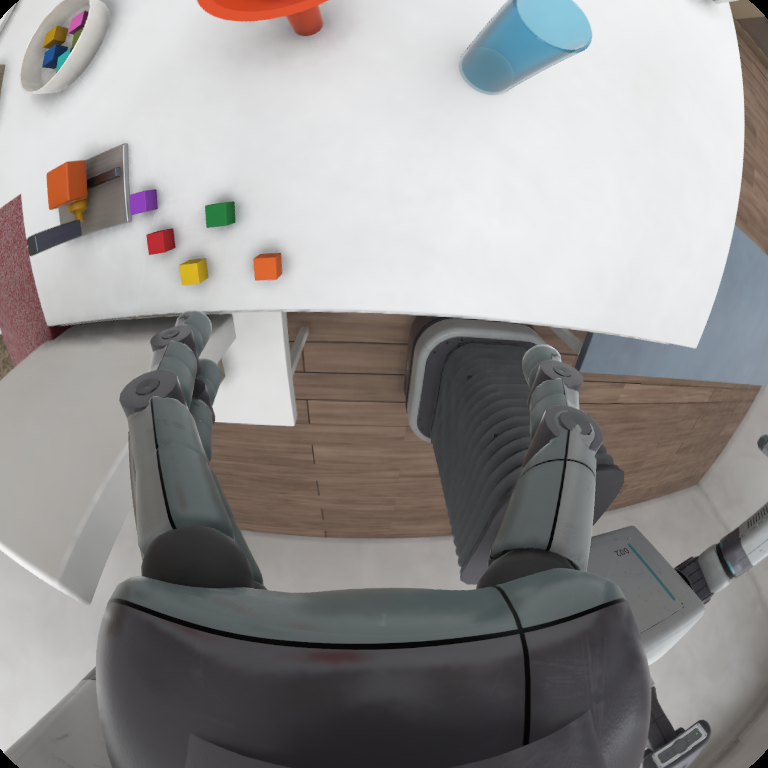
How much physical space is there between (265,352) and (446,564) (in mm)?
1915

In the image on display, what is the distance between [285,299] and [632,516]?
10.680 feet

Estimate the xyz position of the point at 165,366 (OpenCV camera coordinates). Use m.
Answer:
(-0.061, -0.005, 0.075)

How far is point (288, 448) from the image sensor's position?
152.0 centimetres

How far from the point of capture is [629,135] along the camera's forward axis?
0.711ft

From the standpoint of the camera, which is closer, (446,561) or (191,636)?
(191,636)

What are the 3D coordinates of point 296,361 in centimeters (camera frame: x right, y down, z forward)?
(-27.3, -7.0, 97.2)

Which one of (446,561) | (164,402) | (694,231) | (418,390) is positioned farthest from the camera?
(446,561)

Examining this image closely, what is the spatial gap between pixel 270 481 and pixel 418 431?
1.003 metres

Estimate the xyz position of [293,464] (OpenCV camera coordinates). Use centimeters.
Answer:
(-47.3, 42.1, 158.8)

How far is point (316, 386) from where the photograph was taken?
4.324 feet

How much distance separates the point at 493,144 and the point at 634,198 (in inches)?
7.99

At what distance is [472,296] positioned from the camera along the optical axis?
342 millimetres

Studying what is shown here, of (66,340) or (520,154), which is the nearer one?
(520,154)

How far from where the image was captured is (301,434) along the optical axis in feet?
4.819

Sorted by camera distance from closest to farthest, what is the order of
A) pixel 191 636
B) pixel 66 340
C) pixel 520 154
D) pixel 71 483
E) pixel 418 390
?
pixel 191 636
pixel 71 483
pixel 520 154
pixel 66 340
pixel 418 390

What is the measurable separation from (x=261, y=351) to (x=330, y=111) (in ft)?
1.758

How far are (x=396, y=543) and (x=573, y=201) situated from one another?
220.4 cm

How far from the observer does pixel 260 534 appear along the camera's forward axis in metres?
1.990

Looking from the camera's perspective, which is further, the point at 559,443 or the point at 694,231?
the point at 694,231

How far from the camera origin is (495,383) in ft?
2.502

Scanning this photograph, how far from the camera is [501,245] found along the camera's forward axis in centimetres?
30.9

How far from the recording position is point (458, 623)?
2.8 centimetres
